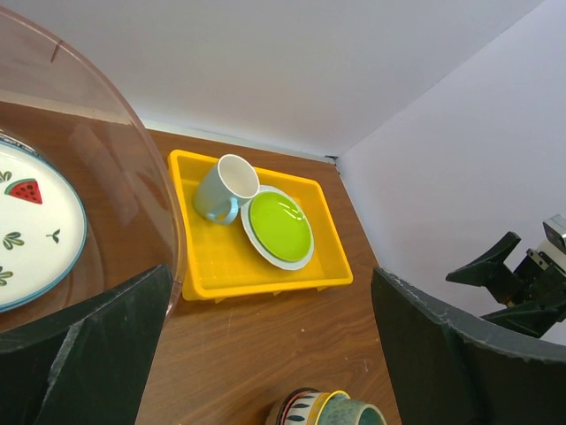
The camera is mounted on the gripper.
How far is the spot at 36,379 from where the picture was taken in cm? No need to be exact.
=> That's 7 centimeters.
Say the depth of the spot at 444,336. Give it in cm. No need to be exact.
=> Estimated at 8 centimeters.
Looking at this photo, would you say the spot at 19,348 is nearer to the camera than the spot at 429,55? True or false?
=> true
